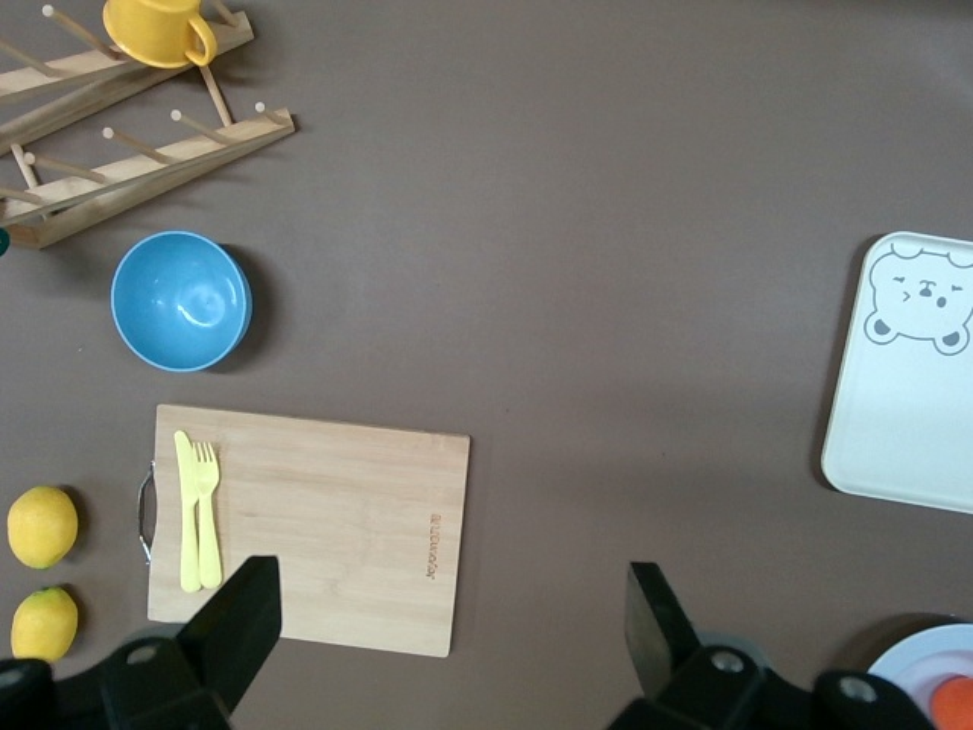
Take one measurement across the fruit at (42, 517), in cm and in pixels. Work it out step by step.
Actual size ≈ 8.1 cm
Opposite edges: (42, 487), (42, 568)
Apparent size = 568 - 487 = 81 px
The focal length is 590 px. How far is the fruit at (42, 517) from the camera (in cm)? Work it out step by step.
Distance from the camera = focal length · actual size / apparent size = 590 · 8.1 / 81 = 59.0 cm
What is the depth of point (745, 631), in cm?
61.7
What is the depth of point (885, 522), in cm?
60.5
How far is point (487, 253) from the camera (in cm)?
60.0
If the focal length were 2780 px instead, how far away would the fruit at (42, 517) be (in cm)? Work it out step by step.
Distance from the camera = focal length · actual size / apparent size = 2780 · 8.1 / 81 = 278.0 cm
